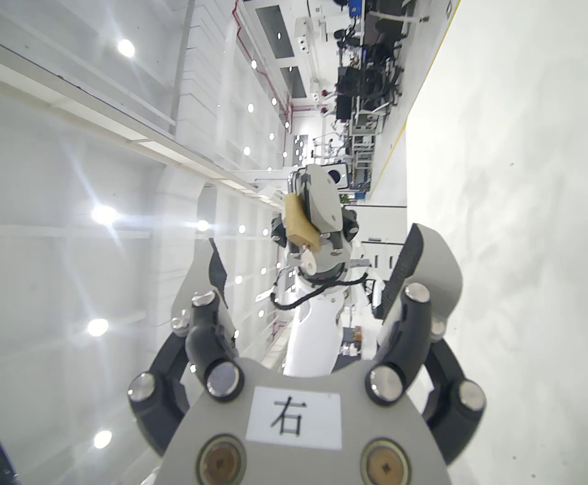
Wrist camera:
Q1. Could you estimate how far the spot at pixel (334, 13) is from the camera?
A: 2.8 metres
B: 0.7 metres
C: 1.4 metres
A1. A: 2.8 metres

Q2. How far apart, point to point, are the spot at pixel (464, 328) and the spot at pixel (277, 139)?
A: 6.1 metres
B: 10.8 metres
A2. A: 6.1 metres

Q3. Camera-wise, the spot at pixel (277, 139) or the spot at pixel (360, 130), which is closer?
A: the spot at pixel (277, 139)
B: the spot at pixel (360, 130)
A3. B: the spot at pixel (360, 130)

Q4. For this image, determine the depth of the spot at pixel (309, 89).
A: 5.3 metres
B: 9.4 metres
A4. A: 5.3 metres

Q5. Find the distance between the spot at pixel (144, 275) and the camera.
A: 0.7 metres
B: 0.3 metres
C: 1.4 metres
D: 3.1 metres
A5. D: 3.1 metres

